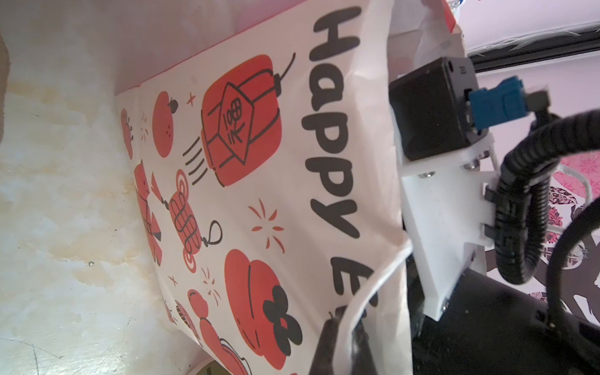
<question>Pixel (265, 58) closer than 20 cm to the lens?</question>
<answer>yes</answer>
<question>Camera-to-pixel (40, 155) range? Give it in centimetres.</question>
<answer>approximately 23.4 cm</answer>
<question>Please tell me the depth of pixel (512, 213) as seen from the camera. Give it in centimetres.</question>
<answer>approximately 10.0 cm</answer>
